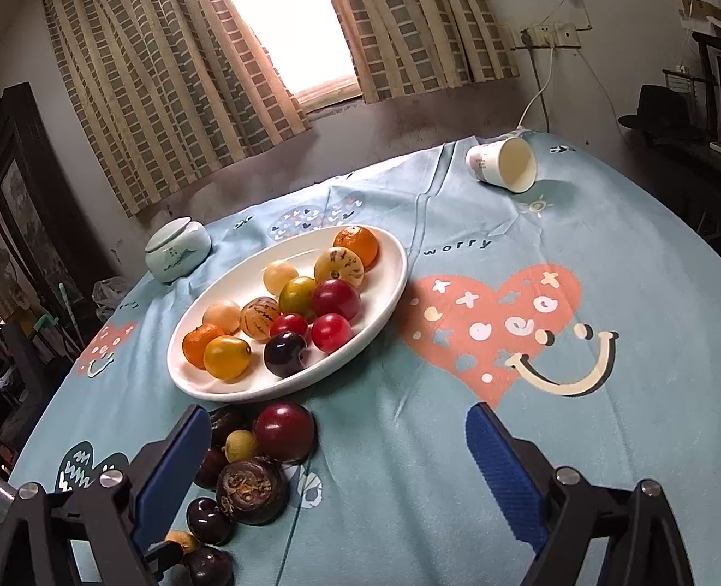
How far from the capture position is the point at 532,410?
17.1 centimetres

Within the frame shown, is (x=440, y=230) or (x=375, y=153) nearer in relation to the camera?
(x=440, y=230)

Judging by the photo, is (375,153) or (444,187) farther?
(375,153)

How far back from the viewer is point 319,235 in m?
0.409

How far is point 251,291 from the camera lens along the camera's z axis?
0.395m

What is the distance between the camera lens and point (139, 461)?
0.067 metres

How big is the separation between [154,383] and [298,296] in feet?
0.671

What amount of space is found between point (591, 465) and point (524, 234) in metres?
0.236

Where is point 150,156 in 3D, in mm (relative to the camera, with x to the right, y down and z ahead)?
(-785, -537, 1019)

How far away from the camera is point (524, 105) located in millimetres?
878

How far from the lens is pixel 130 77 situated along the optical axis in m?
0.851

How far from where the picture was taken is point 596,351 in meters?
0.178

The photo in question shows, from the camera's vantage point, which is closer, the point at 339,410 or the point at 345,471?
the point at 345,471

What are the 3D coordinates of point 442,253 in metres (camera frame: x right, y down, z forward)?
(0.083, -0.041, 0.332)

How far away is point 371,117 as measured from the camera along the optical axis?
0.992 meters

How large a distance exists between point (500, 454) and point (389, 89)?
1003mm

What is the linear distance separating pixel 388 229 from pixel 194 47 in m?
0.934
